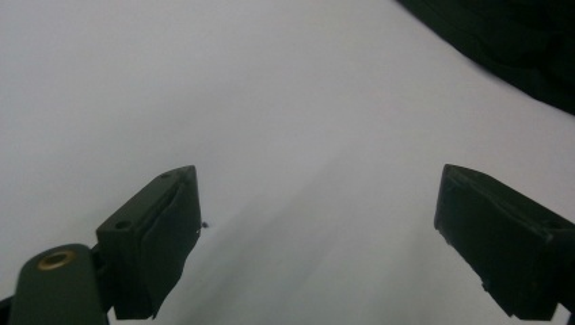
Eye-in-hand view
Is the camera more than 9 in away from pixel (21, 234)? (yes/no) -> No
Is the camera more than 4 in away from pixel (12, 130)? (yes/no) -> Yes
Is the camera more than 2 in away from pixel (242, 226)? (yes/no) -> Yes
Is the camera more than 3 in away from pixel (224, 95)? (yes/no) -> Yes
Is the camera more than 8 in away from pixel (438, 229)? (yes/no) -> No
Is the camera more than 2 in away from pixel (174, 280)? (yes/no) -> Yes
